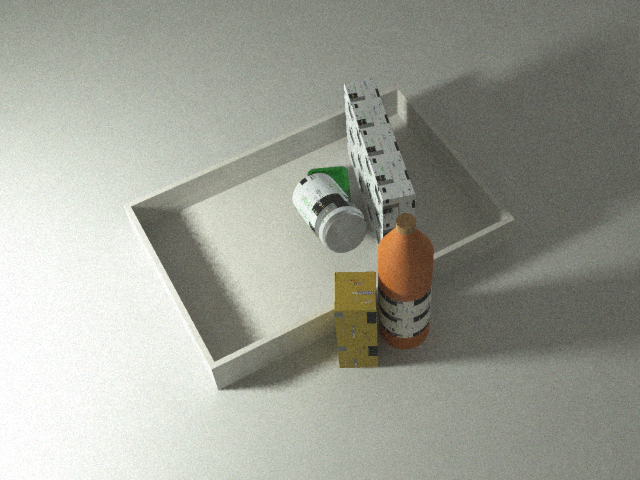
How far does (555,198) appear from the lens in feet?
5.911

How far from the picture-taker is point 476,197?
69.75 inches

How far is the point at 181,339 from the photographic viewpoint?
1671 mm

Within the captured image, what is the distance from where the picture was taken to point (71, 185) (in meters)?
1.898

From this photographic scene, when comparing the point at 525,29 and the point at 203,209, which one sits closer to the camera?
the point at 203,209

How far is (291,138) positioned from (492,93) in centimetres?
45.0

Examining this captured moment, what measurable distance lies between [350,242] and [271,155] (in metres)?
0.294

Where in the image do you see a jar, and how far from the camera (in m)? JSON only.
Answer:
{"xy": [329, 213], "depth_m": 1.638}

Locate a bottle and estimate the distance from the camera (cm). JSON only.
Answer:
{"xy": [404, 284], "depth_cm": 146.5}

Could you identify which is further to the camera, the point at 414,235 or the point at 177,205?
the point at 177,205

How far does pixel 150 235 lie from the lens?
5.930 feet

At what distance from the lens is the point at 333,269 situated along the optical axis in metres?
1.734

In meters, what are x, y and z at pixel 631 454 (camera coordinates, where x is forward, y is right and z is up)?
(1.495, 0.494, -0.340)

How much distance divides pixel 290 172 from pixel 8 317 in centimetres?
60.1

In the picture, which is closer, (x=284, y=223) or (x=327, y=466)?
(x=327, y=466)

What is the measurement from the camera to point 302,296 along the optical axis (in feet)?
5.591

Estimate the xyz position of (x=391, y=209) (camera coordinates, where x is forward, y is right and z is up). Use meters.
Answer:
(1.599, 0.121, 0.052)

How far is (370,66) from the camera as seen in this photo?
6.703ft

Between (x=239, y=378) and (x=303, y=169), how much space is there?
0.474 metres
